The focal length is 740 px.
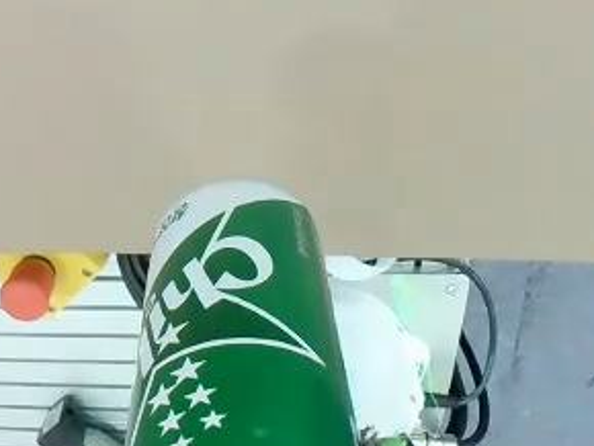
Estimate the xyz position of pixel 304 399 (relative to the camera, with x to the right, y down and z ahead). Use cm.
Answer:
(0.1, 3.2, 13.1)

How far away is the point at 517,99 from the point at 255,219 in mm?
283

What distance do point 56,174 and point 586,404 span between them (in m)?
1.74

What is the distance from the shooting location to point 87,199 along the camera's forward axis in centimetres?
43.3

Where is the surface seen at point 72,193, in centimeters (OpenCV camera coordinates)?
(-13.5, -1.9, 42.9)

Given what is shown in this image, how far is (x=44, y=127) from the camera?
0.41 meters

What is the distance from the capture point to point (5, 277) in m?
0.54

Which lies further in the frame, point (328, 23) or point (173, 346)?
point (328, 23)

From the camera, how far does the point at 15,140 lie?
411mm

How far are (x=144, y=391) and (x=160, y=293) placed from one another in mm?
31

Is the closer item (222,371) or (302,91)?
(222,371)

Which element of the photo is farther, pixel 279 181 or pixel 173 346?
pixel 279 181

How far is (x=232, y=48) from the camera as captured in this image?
0.39m

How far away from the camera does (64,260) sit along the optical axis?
53.5 centimetres

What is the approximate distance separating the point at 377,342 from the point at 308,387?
46.4 cm

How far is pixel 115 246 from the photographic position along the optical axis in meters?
0.45

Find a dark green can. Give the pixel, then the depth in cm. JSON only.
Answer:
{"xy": [238, 379], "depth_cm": 13.2}

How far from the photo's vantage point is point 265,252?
16.9 cm
